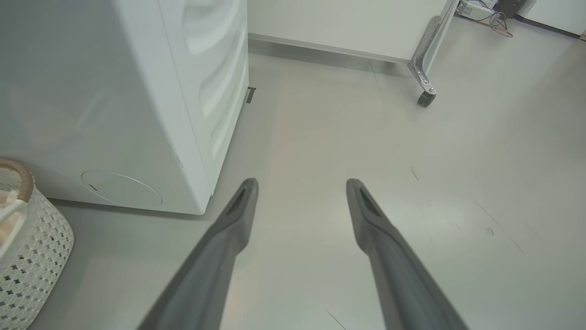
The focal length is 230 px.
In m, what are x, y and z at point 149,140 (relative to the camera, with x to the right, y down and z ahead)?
(-0.154, -0.044, 0.239)

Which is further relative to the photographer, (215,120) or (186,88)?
(215,120)

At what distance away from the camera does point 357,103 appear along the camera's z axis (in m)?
0.700

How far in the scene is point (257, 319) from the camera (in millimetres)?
323

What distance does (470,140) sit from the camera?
0.664 meters

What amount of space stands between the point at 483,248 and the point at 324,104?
527mm

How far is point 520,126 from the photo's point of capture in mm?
763

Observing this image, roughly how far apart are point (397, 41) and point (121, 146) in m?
0.847

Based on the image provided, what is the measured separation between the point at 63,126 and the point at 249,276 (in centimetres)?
30.1

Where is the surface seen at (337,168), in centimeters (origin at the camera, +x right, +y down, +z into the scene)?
(10.4, -3.0, 52.4)

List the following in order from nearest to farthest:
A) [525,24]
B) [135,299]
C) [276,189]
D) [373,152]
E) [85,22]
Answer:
[85,22]
[135,299]
[276,189]
[373,152]
[525,24]

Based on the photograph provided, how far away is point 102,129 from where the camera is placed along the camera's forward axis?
0.750 ft

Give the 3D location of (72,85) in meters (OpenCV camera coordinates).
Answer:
(-0.196, -0.085, 0.190)

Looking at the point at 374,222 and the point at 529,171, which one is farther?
the point at 529,171

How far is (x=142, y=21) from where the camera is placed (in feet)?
0.536

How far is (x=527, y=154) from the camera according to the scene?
2.175ft

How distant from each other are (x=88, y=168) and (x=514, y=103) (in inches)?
52.80

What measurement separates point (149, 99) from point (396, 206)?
467 mm

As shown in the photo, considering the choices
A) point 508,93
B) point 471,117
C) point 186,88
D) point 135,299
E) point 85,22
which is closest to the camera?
point 85,22

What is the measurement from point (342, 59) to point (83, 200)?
0.913 meters

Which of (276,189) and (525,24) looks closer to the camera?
(276,189)

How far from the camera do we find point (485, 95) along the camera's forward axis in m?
0.874

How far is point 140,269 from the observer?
0.340m
